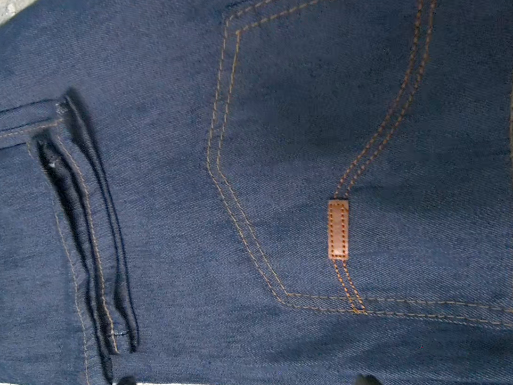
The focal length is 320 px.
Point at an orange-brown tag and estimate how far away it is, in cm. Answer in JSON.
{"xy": [337, 206], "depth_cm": 16.2}
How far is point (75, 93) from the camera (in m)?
0.200
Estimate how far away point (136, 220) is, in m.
0.204
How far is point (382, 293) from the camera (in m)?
0.166
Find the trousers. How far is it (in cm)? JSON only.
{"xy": [290, 160], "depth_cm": 16.5}
